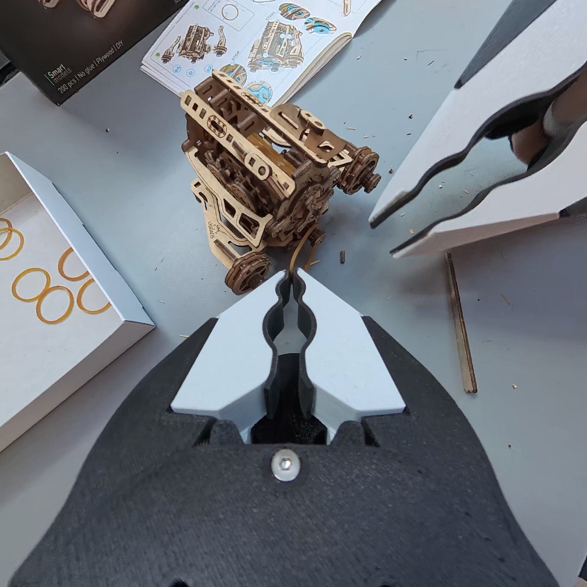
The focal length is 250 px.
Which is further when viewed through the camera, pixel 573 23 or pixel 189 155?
pixel 189 155

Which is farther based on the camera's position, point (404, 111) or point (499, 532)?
point (404, 111)

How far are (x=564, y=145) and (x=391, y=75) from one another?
0.639 ft

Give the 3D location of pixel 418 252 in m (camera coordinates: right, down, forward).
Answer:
(0.066, -0.022, 0.130)

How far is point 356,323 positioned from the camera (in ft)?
0.304

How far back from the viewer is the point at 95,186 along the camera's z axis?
0.689 feet

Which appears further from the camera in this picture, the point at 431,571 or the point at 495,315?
the point at 495,315

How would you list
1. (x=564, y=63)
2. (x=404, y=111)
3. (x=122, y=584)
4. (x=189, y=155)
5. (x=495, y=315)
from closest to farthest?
(x=122, y=584), (x=564, y=63), (x=189, y=155), (x=495, y=315), (x=404, y=111)

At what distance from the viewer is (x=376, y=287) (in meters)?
0.180

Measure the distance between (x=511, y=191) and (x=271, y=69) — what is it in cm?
22.7

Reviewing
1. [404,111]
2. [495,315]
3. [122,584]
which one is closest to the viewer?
[122,584]

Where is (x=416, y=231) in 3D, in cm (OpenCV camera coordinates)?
(9.5, -4.8, 18.9)

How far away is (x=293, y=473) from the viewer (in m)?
0.052

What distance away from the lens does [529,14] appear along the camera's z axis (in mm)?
92

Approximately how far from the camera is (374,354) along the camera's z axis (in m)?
0.080

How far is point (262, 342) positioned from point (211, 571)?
0.053m

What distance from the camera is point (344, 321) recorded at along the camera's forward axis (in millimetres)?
94

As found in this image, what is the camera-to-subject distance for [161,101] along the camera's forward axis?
0.230 metres

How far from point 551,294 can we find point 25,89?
489 millimetres

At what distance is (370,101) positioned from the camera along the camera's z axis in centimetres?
22.0

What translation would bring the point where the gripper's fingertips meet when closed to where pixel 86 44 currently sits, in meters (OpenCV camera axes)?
(-0.185, -0.209, 0.068)

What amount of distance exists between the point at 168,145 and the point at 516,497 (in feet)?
1.169

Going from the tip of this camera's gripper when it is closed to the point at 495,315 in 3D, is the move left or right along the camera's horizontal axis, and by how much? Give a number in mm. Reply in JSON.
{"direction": "right", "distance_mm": 141}

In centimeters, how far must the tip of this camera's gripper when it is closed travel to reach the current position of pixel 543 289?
17.9

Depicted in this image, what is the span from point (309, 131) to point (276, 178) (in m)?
0.034

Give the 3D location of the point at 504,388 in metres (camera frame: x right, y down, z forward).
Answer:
(0.137, 0.062, 0.160)

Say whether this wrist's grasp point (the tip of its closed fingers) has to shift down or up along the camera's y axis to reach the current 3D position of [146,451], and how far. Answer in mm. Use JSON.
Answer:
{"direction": "down", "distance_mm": 50}
